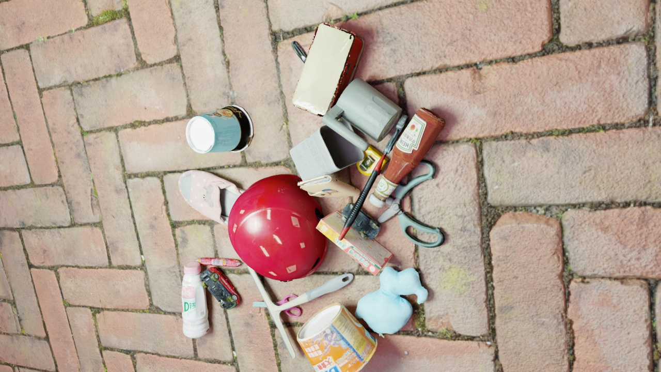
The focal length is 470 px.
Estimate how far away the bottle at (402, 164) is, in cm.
89.7
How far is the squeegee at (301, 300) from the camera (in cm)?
107.7
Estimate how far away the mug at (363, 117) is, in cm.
89.6
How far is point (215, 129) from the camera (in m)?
0.989
